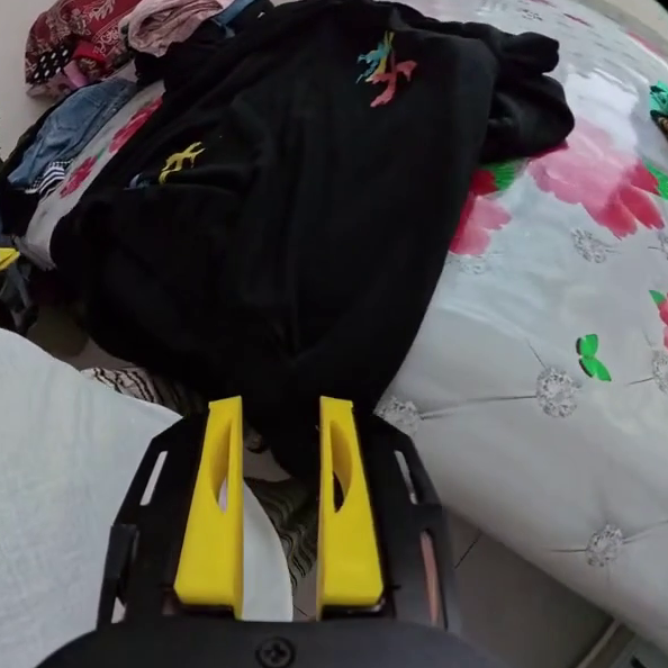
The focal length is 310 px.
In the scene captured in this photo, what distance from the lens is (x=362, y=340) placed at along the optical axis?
0.231 meters

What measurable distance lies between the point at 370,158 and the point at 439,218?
0.098 m

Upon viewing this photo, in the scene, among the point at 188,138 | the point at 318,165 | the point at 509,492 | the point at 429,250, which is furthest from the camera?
the point at 188,138

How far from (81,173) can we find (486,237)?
806 millimetres

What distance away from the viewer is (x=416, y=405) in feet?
0.698

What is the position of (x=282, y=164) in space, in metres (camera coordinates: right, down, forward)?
(-0.046, -0.181, 0.315)

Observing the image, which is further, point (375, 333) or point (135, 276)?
point (135, 276)

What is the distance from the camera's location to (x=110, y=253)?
35.2 cm

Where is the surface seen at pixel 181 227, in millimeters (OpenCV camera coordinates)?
(-157, -123, 311)

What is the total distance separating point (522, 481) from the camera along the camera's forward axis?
0.180m

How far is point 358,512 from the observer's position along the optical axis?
6.9cm

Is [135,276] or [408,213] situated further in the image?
[135,276]

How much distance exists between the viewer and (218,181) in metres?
0.324

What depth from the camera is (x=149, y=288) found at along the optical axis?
0.315m

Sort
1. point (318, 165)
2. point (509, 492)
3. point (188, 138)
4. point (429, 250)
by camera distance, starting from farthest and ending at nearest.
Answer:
point (188, 138), point (318, 165), point (429, 250), point (509, 492)

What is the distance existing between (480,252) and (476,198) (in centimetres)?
6.2

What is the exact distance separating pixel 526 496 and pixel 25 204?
1.142 metres

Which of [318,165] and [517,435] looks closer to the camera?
[517,435]

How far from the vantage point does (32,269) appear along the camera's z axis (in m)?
0.698

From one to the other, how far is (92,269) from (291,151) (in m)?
0.312

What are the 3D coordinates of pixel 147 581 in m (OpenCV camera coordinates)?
(-0.037, 0.050, 0.043)

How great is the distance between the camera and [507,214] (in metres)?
0.256

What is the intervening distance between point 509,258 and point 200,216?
29.1cm
